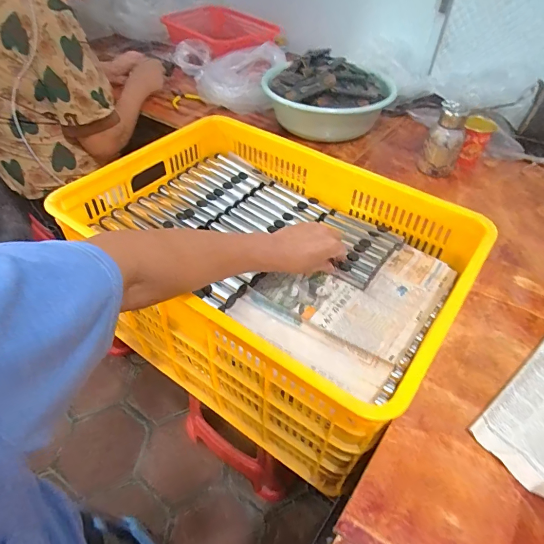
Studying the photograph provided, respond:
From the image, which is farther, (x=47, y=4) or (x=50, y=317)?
(x=47, y=4)

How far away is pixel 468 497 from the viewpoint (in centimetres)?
39.2

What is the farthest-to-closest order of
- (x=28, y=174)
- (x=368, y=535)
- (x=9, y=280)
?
1. (x=28, y=174)
2. (x=368, y=535)
3. (x=9, y=280)

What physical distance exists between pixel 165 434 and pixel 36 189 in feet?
2.32

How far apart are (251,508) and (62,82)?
1.04 m

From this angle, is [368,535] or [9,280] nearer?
[9,280]

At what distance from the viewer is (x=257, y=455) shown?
89.9 centimetres

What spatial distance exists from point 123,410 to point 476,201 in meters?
1.05

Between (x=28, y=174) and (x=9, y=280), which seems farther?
(x=28, y=174)

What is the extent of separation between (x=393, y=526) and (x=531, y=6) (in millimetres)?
1064

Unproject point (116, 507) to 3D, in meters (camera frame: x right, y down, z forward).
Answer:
(-0.380, 0.576, 0.923)

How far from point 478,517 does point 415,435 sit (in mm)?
94

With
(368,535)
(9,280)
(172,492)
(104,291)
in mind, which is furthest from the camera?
(172,492)

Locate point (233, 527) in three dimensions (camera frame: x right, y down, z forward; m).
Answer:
(-0.094, 0.633, 0.931)

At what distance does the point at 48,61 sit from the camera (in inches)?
29.19

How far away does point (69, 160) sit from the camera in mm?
861

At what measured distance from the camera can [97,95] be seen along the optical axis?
2.672ft

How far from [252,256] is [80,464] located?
2.943 ft

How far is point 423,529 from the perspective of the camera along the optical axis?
14.69 inches

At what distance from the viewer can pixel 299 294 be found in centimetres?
62.4

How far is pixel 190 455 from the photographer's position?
104.4 cm

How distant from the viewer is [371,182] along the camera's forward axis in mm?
704

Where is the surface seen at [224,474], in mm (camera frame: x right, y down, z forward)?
(-126, 541, 1010)
